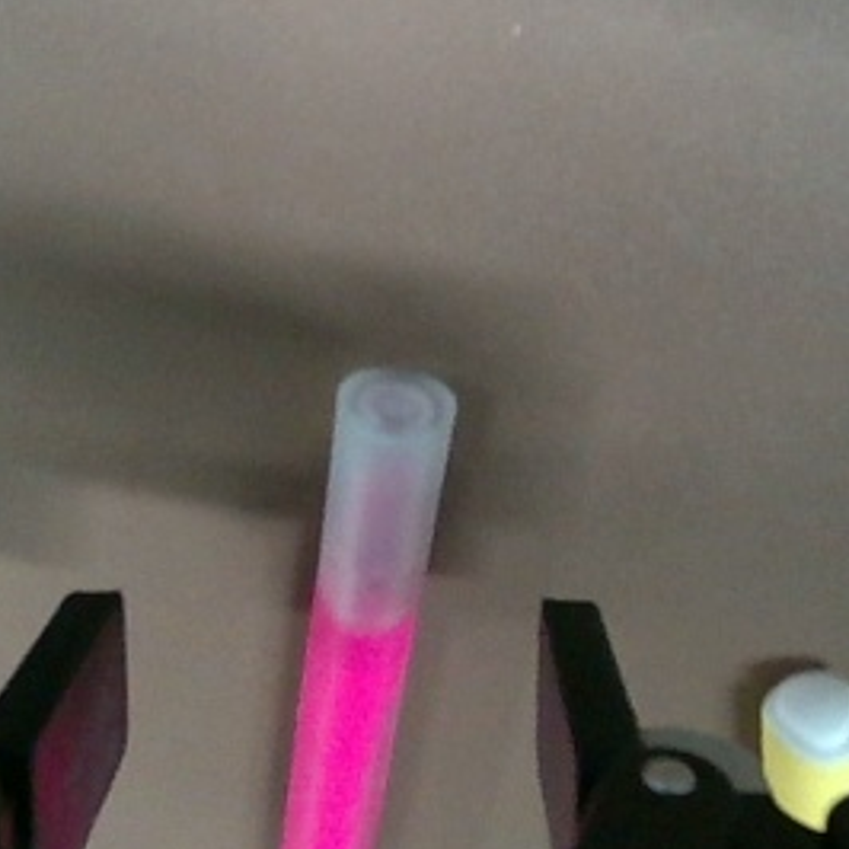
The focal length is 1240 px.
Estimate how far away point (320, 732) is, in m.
0.189
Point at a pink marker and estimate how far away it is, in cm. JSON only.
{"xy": [390, 429], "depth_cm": 16.0}
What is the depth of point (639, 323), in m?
0.160
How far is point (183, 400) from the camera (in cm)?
17.0
